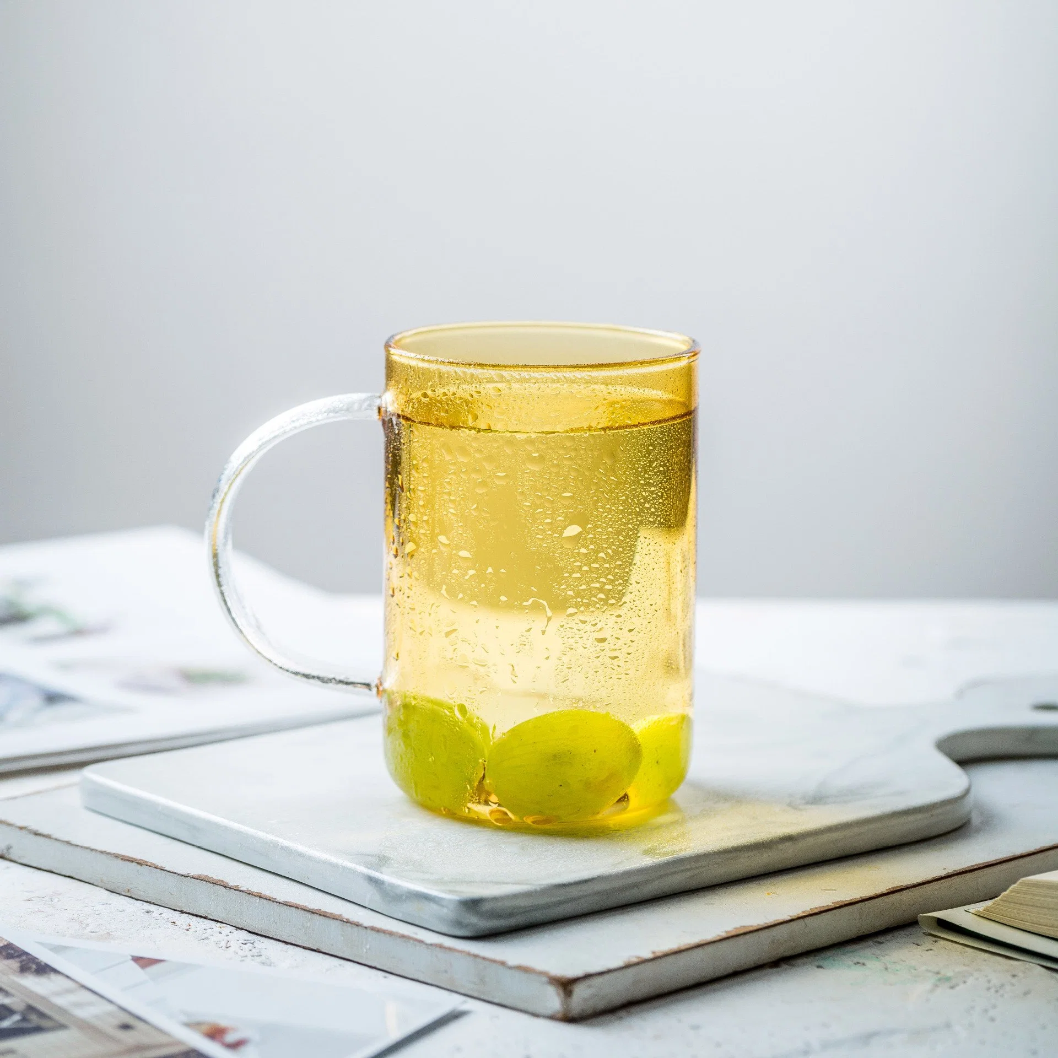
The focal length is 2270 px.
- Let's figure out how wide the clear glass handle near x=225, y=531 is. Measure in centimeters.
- 5 centimeters
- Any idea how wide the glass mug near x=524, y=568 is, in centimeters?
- 12 centimeters
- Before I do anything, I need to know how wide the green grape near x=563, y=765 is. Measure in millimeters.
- 26 millimeters
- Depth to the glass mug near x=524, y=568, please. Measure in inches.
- 21 inches
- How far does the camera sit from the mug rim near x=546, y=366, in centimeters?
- 53 centimeters
